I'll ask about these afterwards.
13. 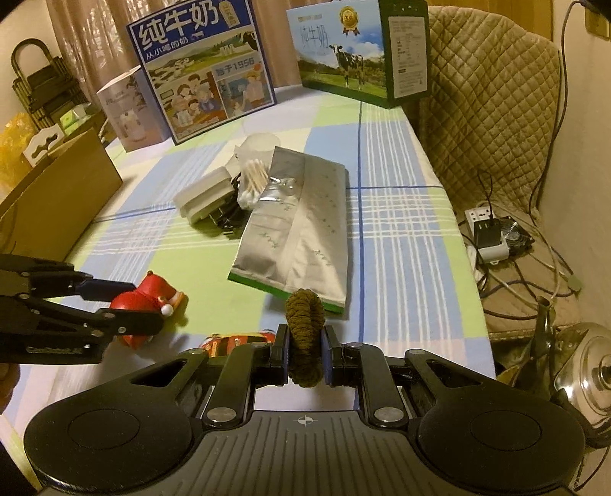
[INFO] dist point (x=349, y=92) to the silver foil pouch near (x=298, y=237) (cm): 41.3
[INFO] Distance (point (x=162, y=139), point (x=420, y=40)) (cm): 55.2
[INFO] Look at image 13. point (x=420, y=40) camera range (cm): 34.8
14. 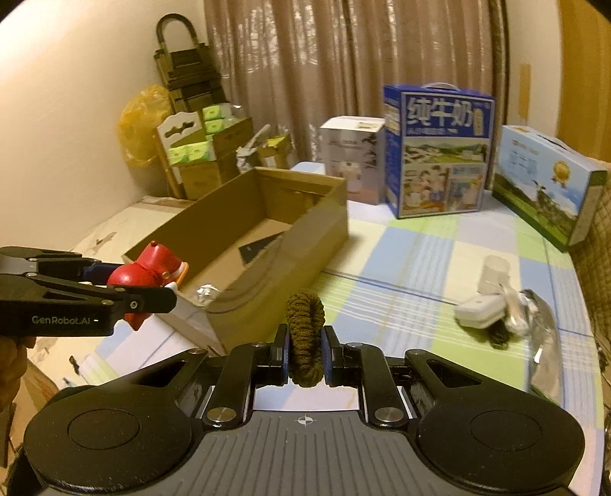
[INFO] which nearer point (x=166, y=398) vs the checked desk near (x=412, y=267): point (x=166, y=398)
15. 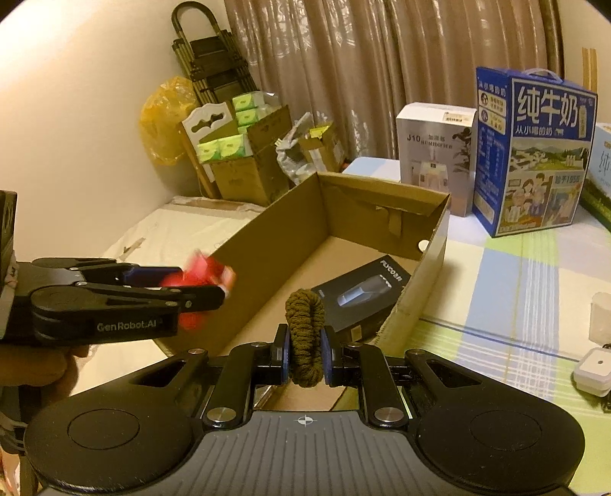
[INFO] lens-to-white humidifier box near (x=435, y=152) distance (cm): 42.3
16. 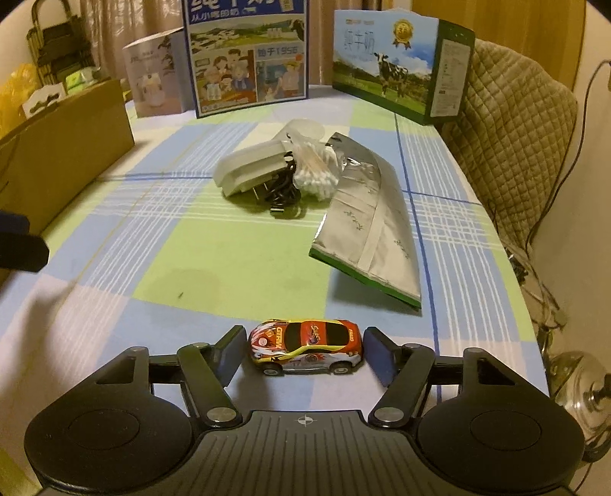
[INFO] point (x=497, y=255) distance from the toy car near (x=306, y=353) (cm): 20.5
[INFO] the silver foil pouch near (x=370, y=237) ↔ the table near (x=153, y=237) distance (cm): 19.4
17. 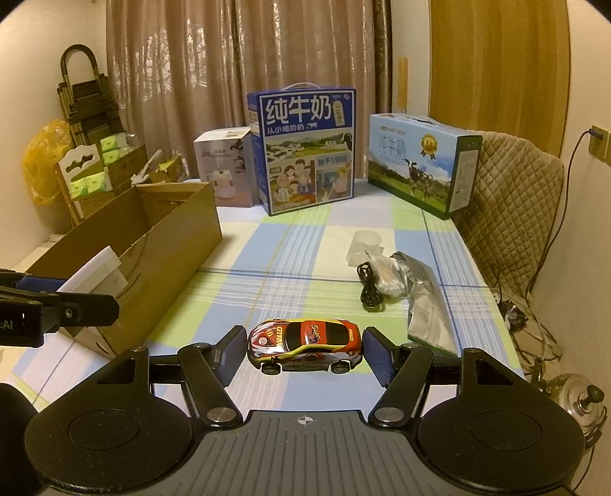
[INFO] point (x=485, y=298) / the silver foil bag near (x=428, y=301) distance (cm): 15.2
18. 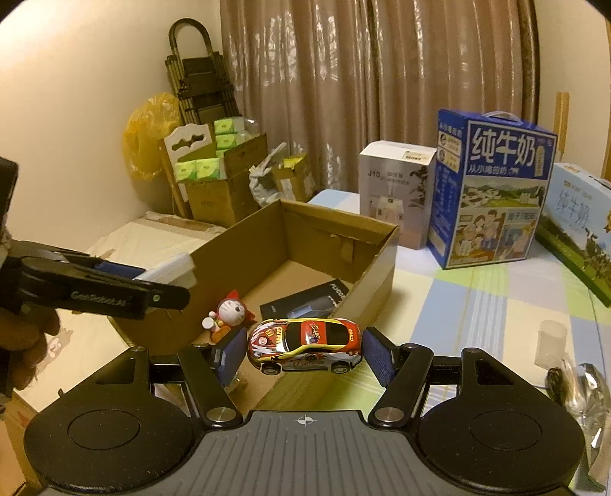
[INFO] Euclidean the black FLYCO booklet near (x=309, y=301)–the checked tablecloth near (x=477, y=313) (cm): 27.3
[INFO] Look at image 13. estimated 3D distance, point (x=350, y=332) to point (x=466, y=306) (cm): 8.8
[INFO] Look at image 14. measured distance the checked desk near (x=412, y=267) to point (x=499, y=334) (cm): 19.8
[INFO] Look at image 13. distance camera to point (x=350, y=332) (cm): 19.2
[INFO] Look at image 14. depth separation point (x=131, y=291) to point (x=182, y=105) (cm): 138.0
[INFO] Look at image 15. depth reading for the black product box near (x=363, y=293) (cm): 34.0
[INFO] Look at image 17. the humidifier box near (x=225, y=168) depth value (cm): 63.6
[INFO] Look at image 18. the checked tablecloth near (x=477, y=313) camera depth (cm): 39.5
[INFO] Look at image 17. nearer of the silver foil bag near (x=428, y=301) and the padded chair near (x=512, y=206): silver foil bag
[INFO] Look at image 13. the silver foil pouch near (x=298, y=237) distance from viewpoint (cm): 20.5
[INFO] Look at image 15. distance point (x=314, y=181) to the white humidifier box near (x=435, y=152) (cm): 21.6
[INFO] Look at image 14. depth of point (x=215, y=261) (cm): 54.7
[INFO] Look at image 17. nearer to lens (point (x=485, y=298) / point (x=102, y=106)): point (x=485, y=298)
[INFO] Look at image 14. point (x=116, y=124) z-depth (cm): 127.3
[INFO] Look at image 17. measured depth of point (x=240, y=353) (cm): 11.9
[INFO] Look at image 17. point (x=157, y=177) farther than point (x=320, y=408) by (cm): 88.8
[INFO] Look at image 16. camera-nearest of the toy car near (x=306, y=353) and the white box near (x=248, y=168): toy car
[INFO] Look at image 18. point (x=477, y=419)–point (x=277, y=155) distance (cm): 129.4
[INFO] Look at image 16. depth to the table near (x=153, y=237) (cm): 24.0
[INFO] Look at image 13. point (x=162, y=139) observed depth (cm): 52.6
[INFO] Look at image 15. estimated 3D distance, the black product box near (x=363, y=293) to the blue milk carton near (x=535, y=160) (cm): 34.7
